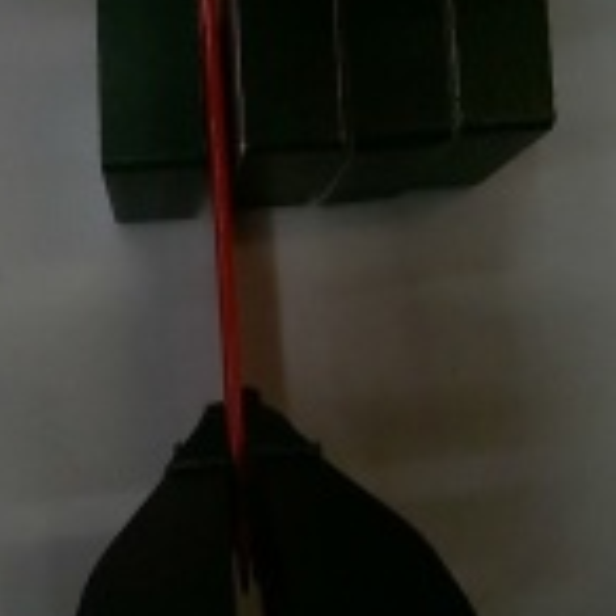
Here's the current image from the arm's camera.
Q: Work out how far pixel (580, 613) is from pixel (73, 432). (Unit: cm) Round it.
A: About 12 cm
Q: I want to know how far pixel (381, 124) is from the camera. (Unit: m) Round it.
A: About 0.12 m
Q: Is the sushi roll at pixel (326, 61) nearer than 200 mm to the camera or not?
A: Yes
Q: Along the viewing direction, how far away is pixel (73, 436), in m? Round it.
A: About 0.14 m
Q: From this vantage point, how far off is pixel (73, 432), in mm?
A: About 136 mm
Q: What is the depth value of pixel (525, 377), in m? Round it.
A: About 0.16 m
